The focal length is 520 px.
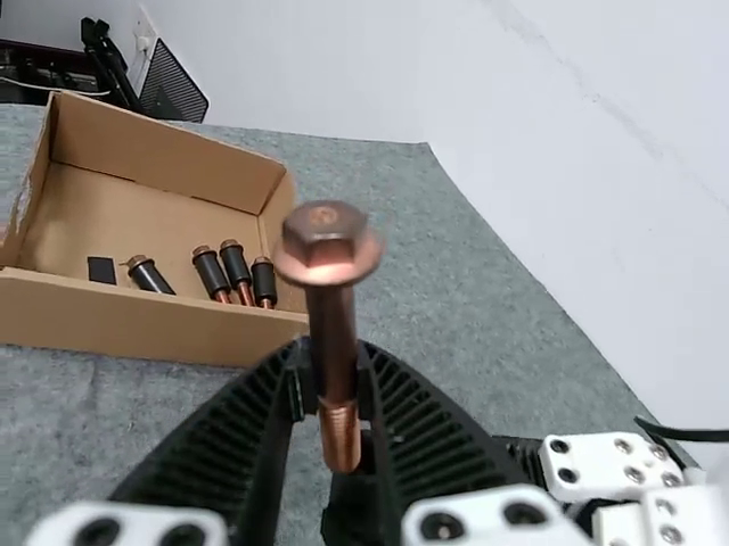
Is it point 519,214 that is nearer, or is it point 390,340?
point 390,340

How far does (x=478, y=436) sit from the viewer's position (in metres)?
0.093

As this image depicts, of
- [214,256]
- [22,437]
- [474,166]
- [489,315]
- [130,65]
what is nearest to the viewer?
[22,437]

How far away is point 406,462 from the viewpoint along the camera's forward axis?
0.089 meters

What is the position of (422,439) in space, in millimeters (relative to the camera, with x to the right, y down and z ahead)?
(13, 31, 93)

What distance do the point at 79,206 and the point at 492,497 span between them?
0.413m

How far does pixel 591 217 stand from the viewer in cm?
62.4

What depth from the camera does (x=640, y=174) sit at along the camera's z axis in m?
0.572

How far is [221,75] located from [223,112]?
0.073 metres

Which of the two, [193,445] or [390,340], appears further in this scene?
[390,340]

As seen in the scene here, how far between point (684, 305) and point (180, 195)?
53.5 centimetres

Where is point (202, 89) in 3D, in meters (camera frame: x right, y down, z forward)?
(-0.331, -0.397, 1.156)

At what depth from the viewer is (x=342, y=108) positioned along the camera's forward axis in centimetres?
87.3

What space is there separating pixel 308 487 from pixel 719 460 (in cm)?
45.5

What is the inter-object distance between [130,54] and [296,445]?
4.333 ft

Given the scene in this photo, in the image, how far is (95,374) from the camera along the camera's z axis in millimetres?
324

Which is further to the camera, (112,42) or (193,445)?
(112,42)

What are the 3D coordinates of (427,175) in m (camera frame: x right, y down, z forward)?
(0.108, -0.130, 0.731)

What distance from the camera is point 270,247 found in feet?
1.511

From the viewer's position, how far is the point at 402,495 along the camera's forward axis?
0.083 meters

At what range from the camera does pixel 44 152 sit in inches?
15.02

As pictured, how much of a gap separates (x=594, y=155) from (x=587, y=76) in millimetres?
89

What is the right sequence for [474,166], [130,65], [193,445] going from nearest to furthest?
1. [193,445]
2. [474,166]
3. [130,65]
